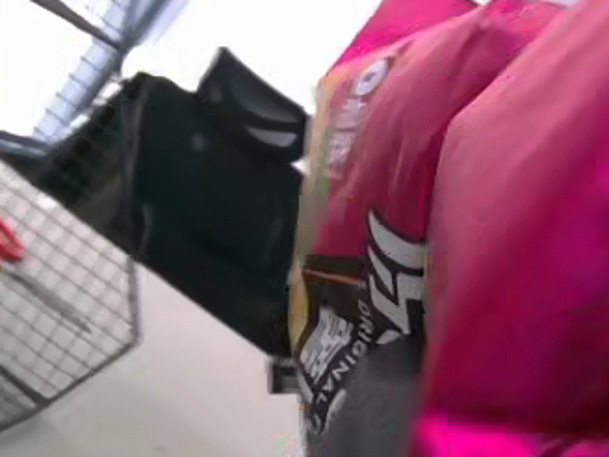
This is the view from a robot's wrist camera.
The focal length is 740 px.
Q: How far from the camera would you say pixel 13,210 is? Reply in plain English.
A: Looks like 72.0 centimeters.
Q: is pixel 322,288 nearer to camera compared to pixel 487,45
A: nope
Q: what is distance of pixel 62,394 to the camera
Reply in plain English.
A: Its depth is about 45.6 centimeters.
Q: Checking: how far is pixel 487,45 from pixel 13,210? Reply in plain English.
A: Close to 69.6 centimeters.
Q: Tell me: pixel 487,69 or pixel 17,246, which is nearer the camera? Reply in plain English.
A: Pixel 487,69 sits closer.
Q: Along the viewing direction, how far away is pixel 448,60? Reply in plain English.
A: That's 9.3 centimeters.
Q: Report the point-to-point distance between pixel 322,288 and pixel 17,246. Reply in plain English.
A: 56.6 centimeters or so.
